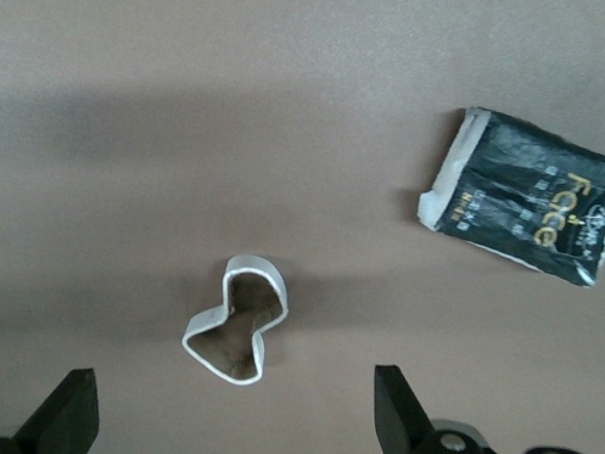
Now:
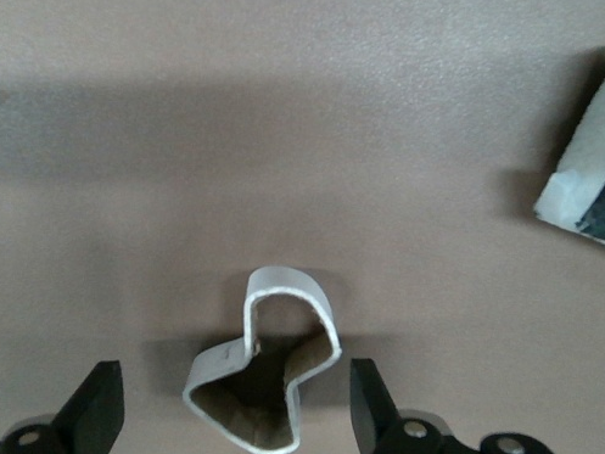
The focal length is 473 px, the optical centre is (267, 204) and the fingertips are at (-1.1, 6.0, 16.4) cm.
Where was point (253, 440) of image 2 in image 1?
[230, 373]
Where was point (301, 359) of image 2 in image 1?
[262, 317]
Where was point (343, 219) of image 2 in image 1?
[291, 222]
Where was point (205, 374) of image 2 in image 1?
[197, 327]
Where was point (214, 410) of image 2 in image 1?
[203, 353]
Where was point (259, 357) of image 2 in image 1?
[234, 315]
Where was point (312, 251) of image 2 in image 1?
[270, 243]
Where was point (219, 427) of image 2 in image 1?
[207, 364]
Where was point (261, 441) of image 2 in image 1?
[236, 374]
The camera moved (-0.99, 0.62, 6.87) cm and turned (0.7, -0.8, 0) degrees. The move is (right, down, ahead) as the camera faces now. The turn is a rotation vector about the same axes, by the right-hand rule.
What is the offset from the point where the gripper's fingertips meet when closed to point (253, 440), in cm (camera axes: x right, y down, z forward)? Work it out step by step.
Same point in image 1: (230, 373)
Lens distortion: small
Corrected for the turn = (230, 373) rotated by (-0.7, 0.8, 0) degrees = (236, 379)
Parallax in y = 379 - 440 = -61 px
Pixels from centre = 379 - 204 = 175 px
Depth = (focal length × move down - pixels from centre × move ahead) / parallax = (473 × 0.62 - 175 × 6.87) / (-61) = (293.26 - 1202.25) / (-61) = -908.99 / (-61) = 14.9 cm
Right of the camera = (x - centre x) × depth / focal length = (253 - 267) × 14.9 / 473 = -0.4 cm
Down from the camera = (y - centre y) × depth / focal length = (440 - 204) × 14.9 / 473 = 7.4 cm
From the fingertips = (right, down, depth) - fingertips = (-0.4, 7.4, 14.9) - (-1.1, 6.0, 16.4) = (0.7, 1.4, -1.5) cm
Between the fingers? maybe
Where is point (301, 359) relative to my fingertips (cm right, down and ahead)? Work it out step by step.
Same point in image 1: (262, 317)
Lens distortion: small
Corrected for the turn = (262, 317) rotated by (-0.7, 0.8, 0) degrees = (269, 323)
Parallax in y = 323 - 359 = -36 px
Pixels from centre = 323 - 204 = 119 px
Depth = (focal length × move down - pixels from centre × move ahead) / parallax = (473 × 0.62 - 119 × 6.87) / (-36) = (293.26 - 817.53) / (-36) = -524.27 / (-36) = 14.6 cm
Right of the camera = (x - centre x) × depth / focal length = (301 - 267) × 14.6 / 473 = 1.0 cm
Down from the camera = (y - centre y) × depth / focal length = (359 - 204) × 14.6 / 473 = 4.8 cm
From the fingertips = (right, down, depth) - fingertips = (1.0, 4.8, 14.6) - (-1.1, 6.0, 16.4) = (2.1, -1.2, -1.8) cm
Between the fingers? maybe
